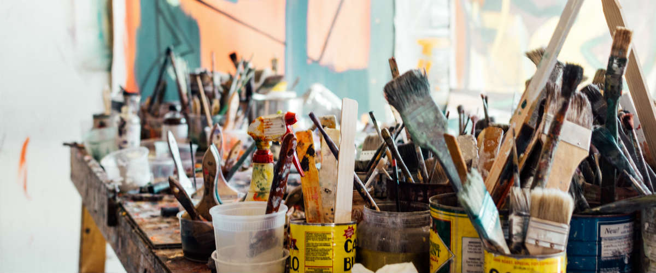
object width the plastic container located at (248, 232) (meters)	0.104
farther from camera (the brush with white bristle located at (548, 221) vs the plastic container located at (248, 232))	plastic container
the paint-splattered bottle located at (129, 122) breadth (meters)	0.075
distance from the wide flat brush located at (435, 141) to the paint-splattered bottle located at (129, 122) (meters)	1.661
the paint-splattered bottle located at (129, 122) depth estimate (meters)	2.356
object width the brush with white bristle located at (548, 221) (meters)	0.046
